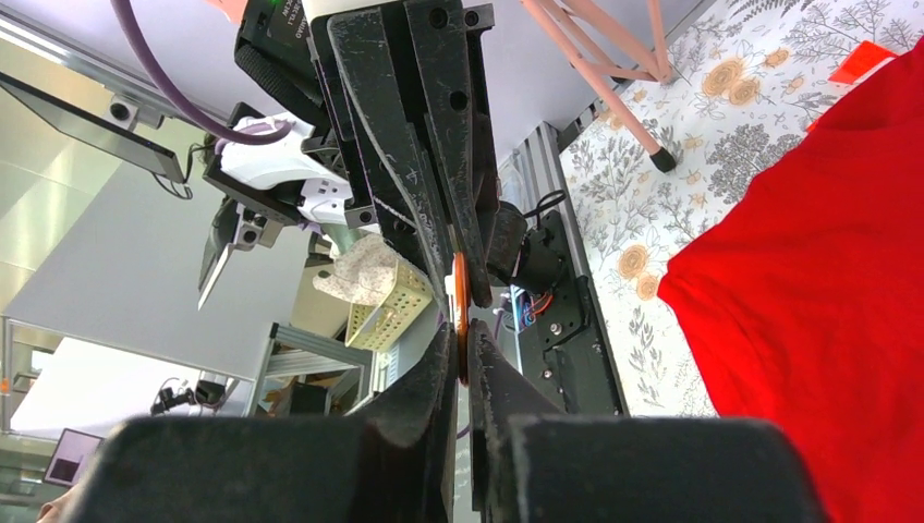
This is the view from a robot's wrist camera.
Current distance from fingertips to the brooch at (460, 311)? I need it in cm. 1.2
